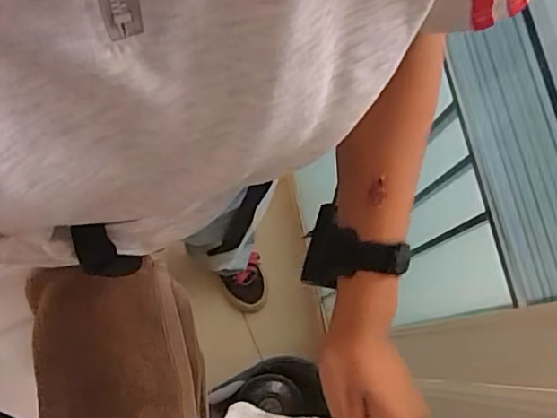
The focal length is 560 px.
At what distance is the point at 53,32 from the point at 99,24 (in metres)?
0.02

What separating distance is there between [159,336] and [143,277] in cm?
5.6

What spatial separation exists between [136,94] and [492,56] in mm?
410

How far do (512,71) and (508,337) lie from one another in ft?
0.81

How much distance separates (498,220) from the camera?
57.3 centimetres

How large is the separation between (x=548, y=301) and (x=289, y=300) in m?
0.90

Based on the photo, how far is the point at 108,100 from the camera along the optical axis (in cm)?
22.8

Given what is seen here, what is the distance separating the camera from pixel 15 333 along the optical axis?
52.4cm

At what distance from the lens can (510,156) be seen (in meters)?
0.55

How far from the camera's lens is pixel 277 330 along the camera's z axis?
135.9 centimetres

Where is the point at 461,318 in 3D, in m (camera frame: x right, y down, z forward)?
(0.197, 0.123, 0.637)

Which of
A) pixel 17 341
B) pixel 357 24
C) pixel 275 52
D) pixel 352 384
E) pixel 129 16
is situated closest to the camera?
pixel 129 16

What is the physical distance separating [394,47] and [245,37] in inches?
3.78

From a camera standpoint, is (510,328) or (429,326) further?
(429,326)

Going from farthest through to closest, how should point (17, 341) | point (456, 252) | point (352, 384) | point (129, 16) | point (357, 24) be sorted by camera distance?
point (456, 252) → point (17, 341) → point (352, 384) → point (357, 24) → point (129, 16)

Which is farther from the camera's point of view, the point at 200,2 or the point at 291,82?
the point at 291,82

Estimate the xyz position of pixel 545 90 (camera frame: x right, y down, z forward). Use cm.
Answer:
(20.7, -9.1, 48.6)

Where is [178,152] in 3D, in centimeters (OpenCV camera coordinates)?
(-5.1, -2.7, 27.6)

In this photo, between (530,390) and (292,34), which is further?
(530,390)

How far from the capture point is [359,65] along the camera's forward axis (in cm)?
29.0

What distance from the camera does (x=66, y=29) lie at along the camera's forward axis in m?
0.20

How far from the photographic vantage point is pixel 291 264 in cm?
141.6

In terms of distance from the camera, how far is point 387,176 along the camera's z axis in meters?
0.41
